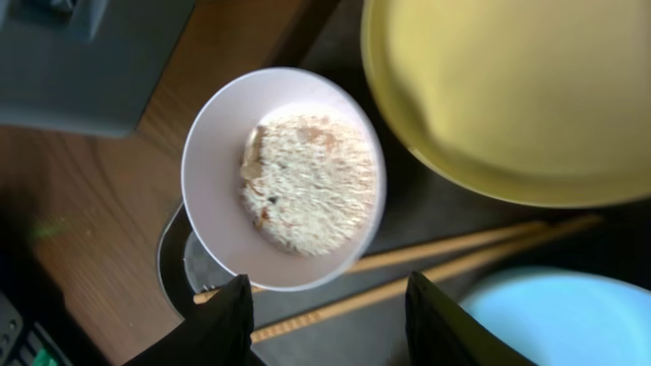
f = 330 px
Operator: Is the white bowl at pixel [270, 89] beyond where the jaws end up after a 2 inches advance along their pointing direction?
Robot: yes
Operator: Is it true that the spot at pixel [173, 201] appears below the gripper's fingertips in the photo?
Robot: No.
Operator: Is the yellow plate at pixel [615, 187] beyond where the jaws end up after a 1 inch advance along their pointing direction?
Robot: yes
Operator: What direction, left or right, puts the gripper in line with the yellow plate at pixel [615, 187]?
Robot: To reach the yellow plate at pixel [615, 187], the hand has to go right.
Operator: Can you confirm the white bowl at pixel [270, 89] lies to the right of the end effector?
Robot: no
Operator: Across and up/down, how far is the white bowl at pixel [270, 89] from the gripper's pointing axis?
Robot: To line the gripper up with the white bowl at pixel [270, 89] in its own frame, it should move 1.2 inches left and 1.6 inches up.
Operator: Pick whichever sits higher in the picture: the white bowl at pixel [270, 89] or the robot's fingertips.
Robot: The white bowl at pixel [270, 89] is higher in the picture.
